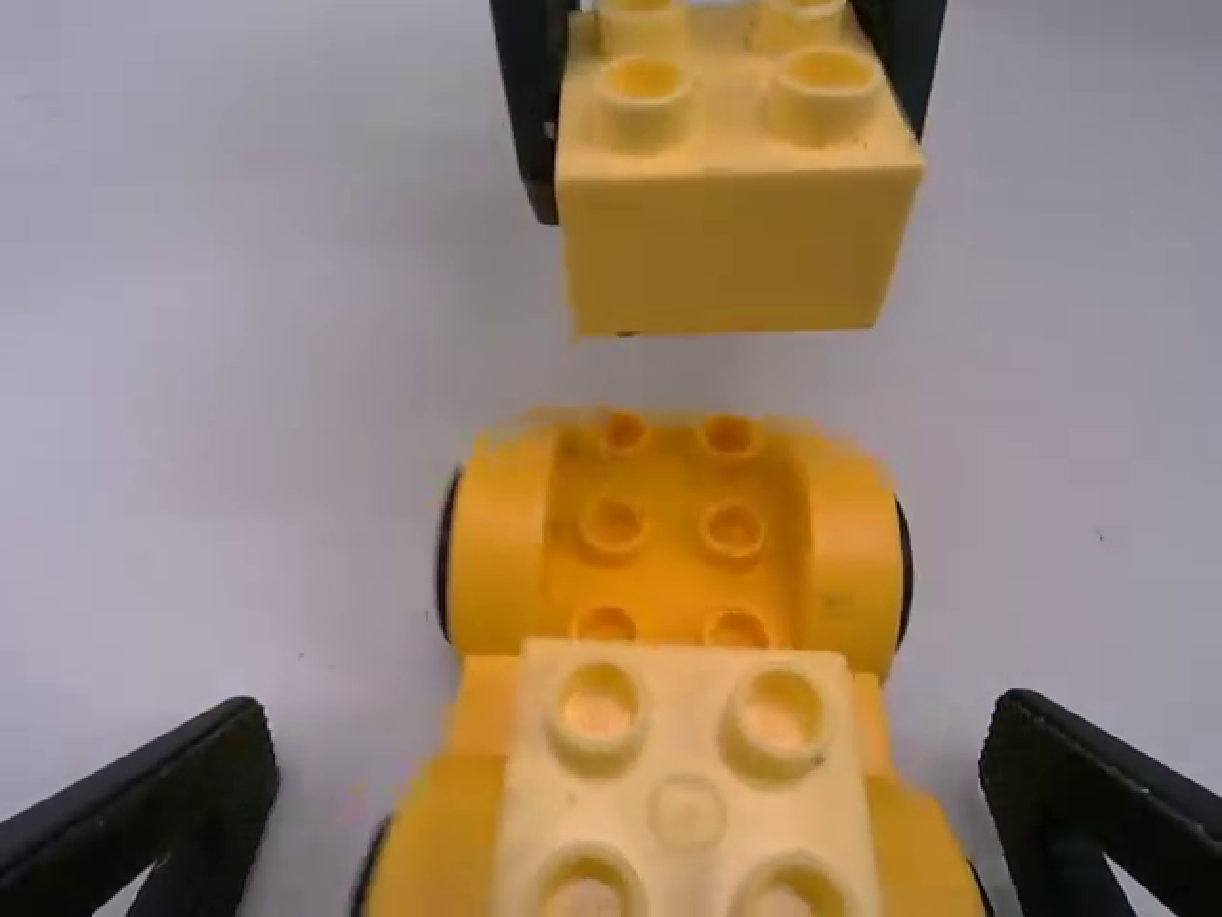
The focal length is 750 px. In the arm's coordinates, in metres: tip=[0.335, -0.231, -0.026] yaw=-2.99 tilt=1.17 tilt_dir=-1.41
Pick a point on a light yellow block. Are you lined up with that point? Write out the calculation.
Light yellow block: at (695, 772)
Going straight down, the gripper lands at: (631, 736)
Offset right in the image ≈ 0.007 m
Offset up in the image ≈ -0.014 m
Image right, in the arm's axes = (cos(yaw), sin(yaw)) = (cos(-2.99), sin(-2.99)) = (-0.989, -0.151)
Image up, in the arm's axes = (-sin(yaw), cos(yaw)) = (0.151, -0.989)
Move = offset right × image right + offset up × image up = 0.007 × (-0.989, -0.151) + (-0.014) × (0.151, -0.989) = (-0.009, 0.013) m
Goal = tip + move = (0.335, -0.231) + (-0.009, 0.013) = (0.326, -0.218) m
Length of the move = √((-0.009)² + 0.013²) = 0.016 m
Lined up (within 0.02 m)? 0.016 < 0.02, so yes
